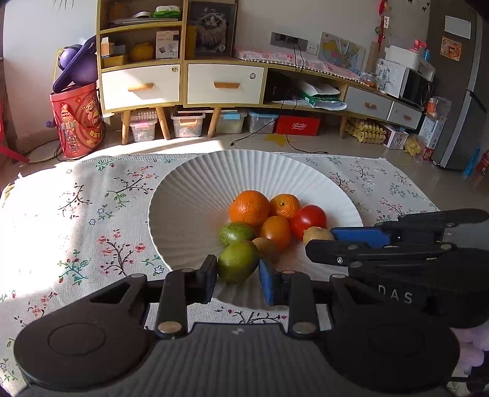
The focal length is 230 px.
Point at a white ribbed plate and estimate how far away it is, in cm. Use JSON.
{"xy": [187, 213], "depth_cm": 21.9}
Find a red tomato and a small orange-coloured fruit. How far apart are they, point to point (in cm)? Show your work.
Red tomato: pixel (309, 215), depth ≈ 20.1 cm
Small orange-coloured fruit: pixel (250, 207), depth ≈ 21.2 cm
Offset in the image plane ≈ 5.4 cm
Depth offset = 21.2 - 20.1 = 1.1 cm
Total distance = √(offset in the image plane² + depth offset²) = √(5.4² + 1.1²) = 5.5 cm
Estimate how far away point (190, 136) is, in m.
1.12
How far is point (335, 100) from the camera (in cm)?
113.5
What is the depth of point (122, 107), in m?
0.87
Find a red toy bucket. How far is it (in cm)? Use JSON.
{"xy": [77, 112], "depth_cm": 79.4}
